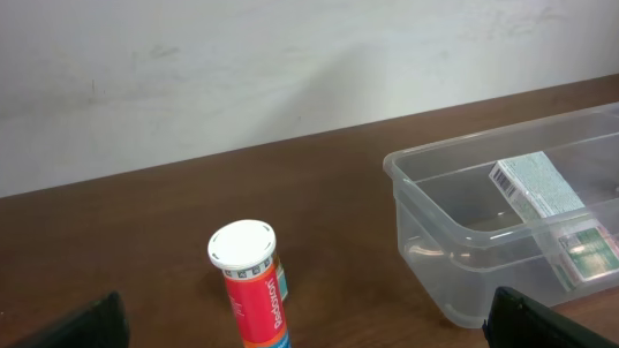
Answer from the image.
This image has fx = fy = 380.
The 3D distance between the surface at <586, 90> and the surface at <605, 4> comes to 16.1 cm.
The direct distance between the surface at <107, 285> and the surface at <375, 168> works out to 34.8 cm.
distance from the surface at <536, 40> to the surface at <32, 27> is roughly 80.5 cm
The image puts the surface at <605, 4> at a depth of 68.4 cm.
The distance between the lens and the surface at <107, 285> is 37.3 cm.
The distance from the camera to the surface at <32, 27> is 49.1 cm.
